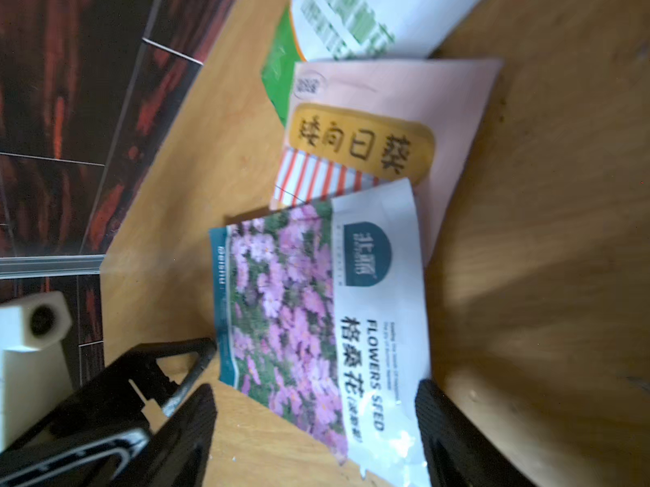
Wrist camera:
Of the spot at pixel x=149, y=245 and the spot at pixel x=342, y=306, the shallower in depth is the spot at pixel x=342, y=306.
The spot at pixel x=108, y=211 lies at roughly 517mm from the camera.
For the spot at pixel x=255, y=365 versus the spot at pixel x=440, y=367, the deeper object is the spot at pixel x=255, y=365.
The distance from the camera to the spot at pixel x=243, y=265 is 182mm.
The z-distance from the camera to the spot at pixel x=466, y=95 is 105mm.
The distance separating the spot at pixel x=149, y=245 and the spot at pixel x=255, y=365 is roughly 300mm.
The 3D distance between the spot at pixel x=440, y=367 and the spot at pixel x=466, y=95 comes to 98mm.
